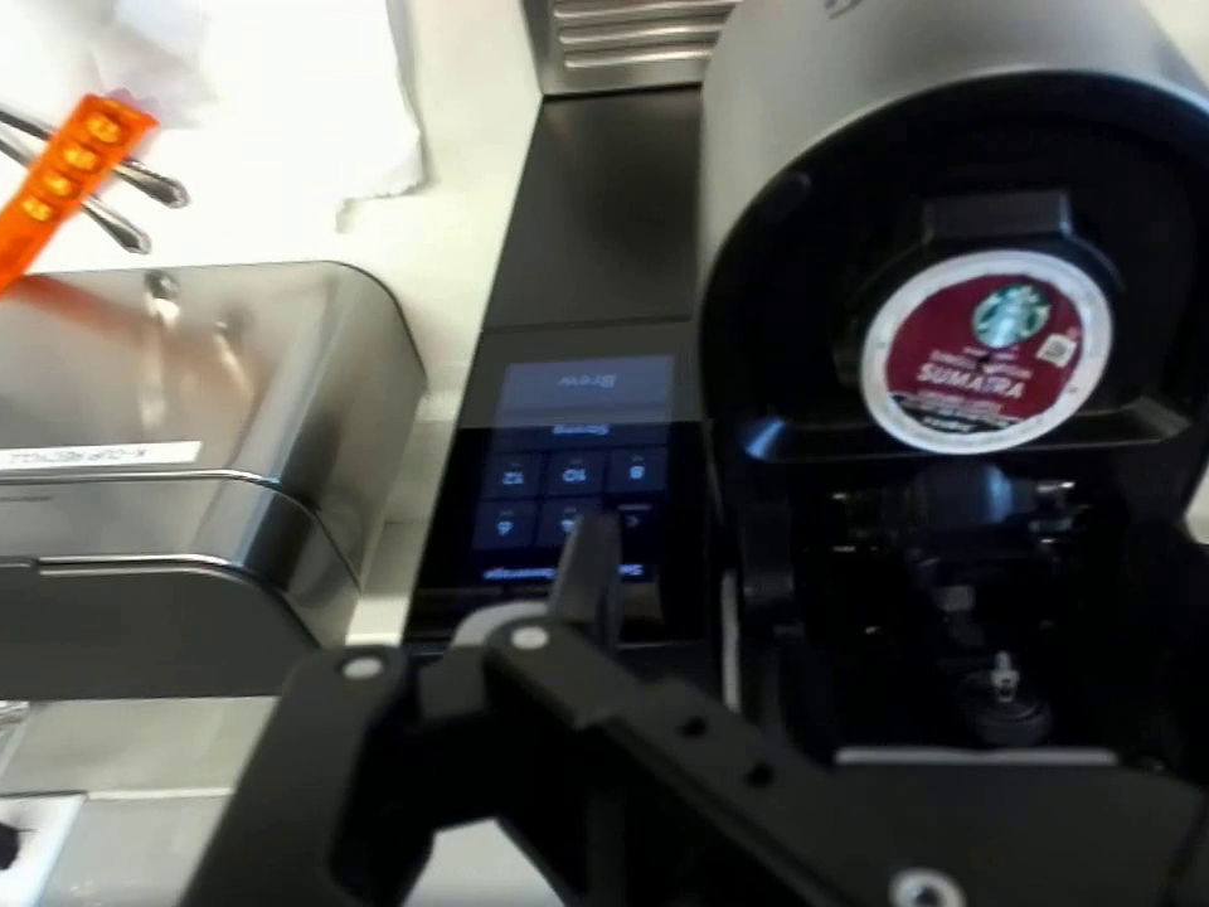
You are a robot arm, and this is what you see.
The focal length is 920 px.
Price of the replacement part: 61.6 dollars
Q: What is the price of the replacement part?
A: 61.6 dollars
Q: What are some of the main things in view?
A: Coffee machine, coffee pod, metal box, orange strip, white paper, black gripper
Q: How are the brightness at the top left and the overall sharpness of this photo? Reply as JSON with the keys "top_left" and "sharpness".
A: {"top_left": "very bright", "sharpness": "somewhat blurry"}
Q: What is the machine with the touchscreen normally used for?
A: It is used to brew single cups of coffee or other hot drinks.
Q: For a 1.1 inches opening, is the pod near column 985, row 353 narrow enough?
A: No
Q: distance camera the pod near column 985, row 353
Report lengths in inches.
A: The scene depth at the pod near column 985, row 353 is 7 inches.
